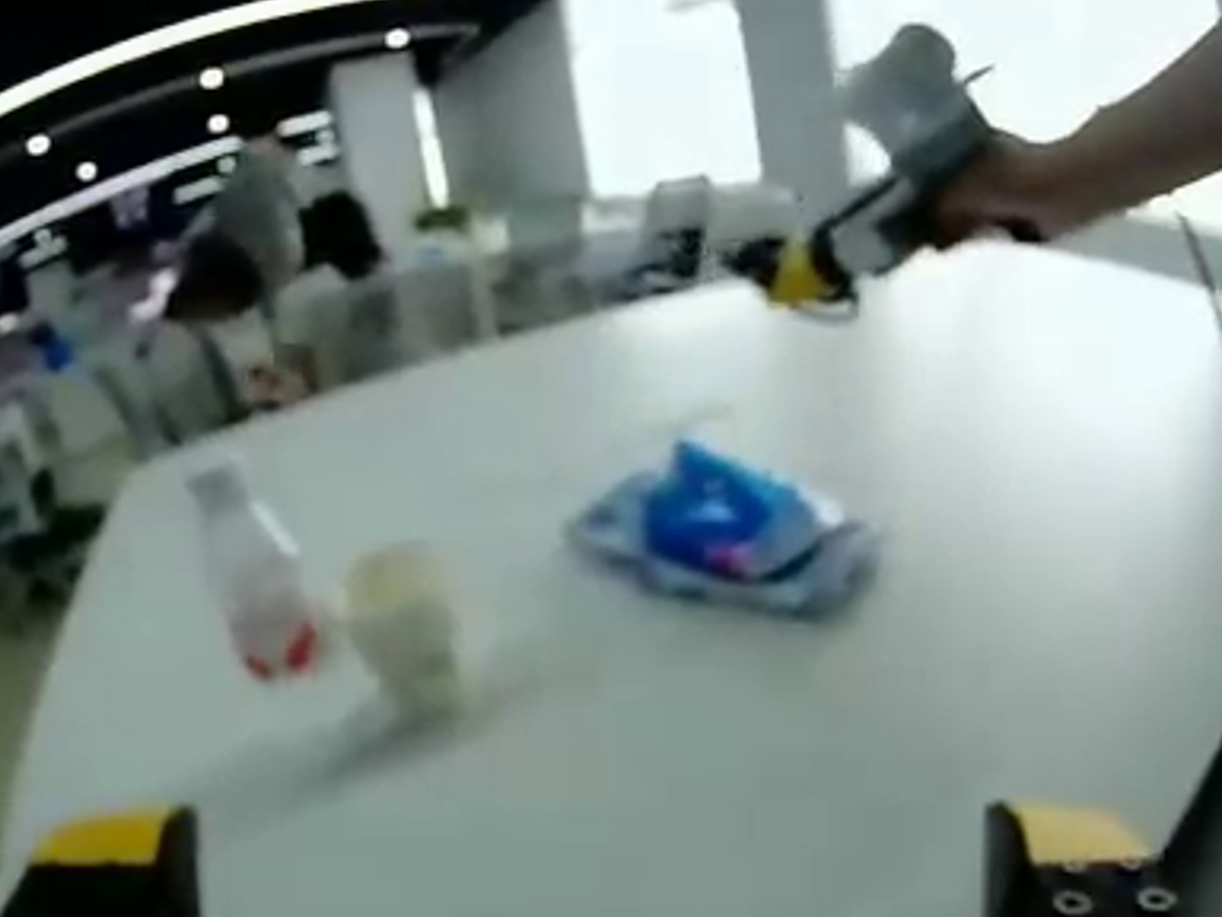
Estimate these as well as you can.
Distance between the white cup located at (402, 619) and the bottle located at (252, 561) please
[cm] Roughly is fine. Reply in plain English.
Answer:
Going straight from the white cup located at (402, 619) to the bottle located at (252, 561) covers 8 cm.
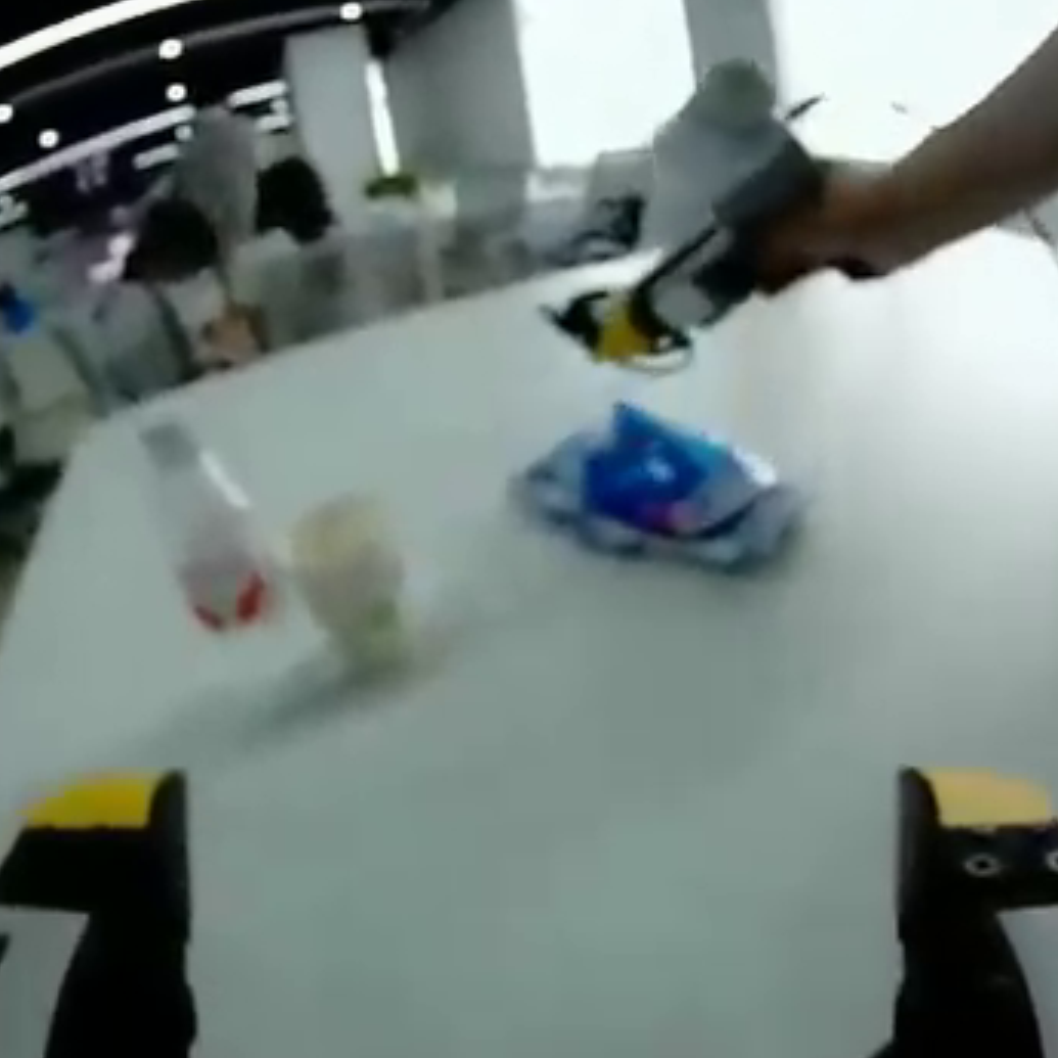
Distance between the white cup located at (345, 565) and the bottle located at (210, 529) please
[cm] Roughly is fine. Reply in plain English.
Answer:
Going straight from the white cup located at (345, 565) to the bottle located at (210, 529) covers 7 cm.
